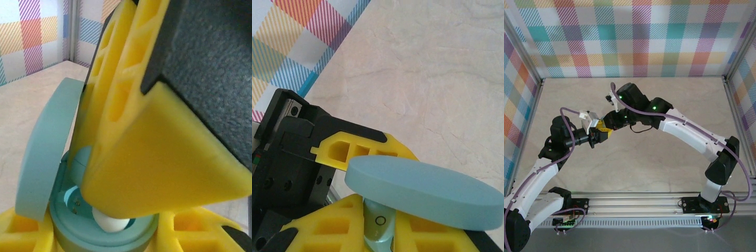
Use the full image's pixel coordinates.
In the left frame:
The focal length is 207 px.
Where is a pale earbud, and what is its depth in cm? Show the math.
Position in the image: (109, 223)
Edge pixels: (93, 217), (125, 227)
Size in the image = √((125 − 93)² + (227 − 217)²) = 34 px
True size ≈ 1.1 cm
Depth = focal length × true size ÷ size in the image = 207 × 1.1 ÷ 34 = 6.7 cm
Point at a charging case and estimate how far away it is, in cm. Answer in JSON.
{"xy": [96, 243], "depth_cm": 6.3}
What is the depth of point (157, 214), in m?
0.072
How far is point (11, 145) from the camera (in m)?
0.444
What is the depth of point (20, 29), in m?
0.647
